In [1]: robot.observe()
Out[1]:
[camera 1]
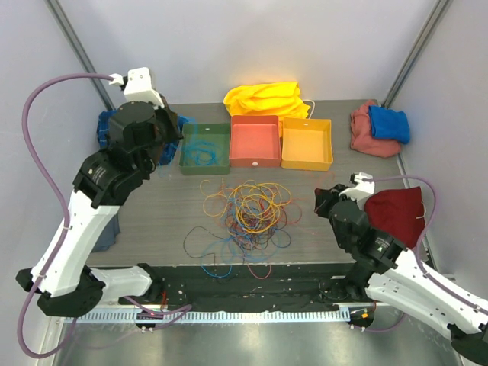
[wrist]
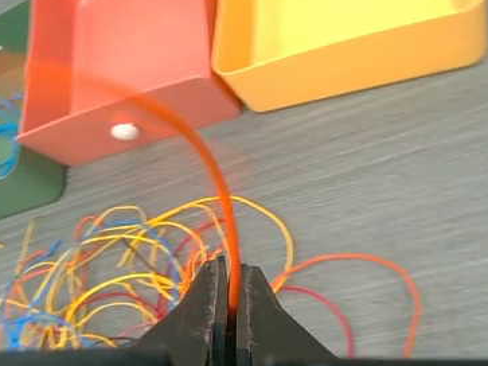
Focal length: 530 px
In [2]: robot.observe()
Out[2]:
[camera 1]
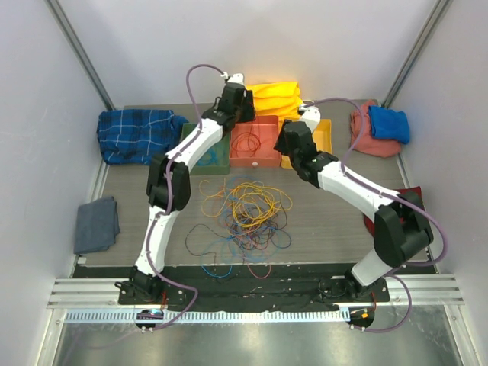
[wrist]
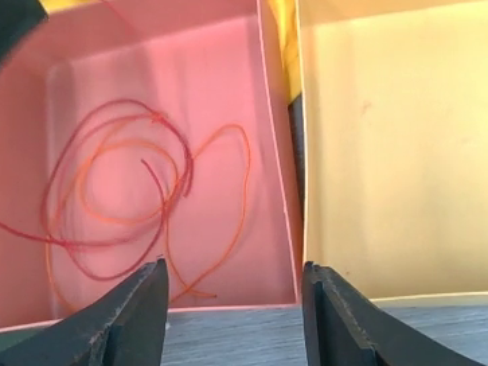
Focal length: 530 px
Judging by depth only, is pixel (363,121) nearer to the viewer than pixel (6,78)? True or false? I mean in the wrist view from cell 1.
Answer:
true
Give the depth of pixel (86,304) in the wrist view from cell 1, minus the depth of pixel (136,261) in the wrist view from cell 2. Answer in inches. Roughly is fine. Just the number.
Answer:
3
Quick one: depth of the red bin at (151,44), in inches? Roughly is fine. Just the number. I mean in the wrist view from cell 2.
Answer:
15
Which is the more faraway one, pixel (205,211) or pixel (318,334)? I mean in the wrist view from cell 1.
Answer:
pixel (205,211)
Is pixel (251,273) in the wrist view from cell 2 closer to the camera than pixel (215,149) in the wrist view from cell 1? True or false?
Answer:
true
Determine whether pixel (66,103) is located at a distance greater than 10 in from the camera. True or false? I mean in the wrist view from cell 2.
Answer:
true
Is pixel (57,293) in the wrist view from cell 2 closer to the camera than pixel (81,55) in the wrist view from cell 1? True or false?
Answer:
true
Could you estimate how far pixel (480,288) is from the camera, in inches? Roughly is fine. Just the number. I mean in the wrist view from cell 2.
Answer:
11
